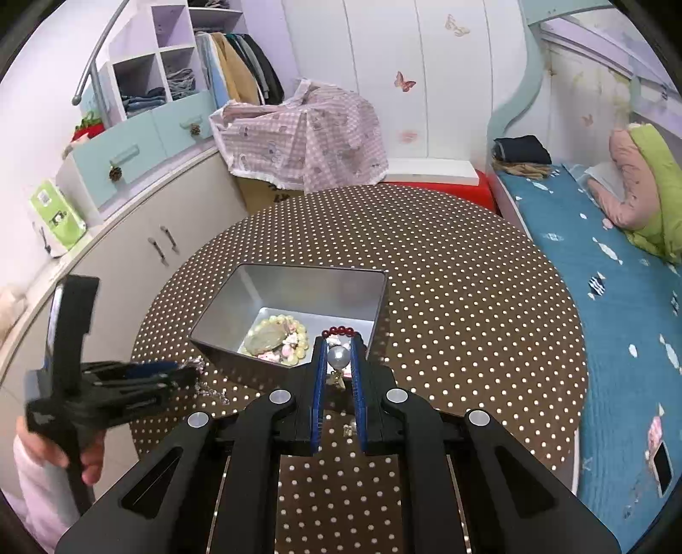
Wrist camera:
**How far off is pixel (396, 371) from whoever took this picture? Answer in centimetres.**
21.1 cm.

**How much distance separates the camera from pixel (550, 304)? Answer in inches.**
8.6 in.

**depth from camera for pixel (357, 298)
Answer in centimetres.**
23.0 cm.

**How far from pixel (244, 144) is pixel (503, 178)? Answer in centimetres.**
125.8 cm.

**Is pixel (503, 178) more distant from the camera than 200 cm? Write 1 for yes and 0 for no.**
0

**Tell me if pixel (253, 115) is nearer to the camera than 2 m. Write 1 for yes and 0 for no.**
1

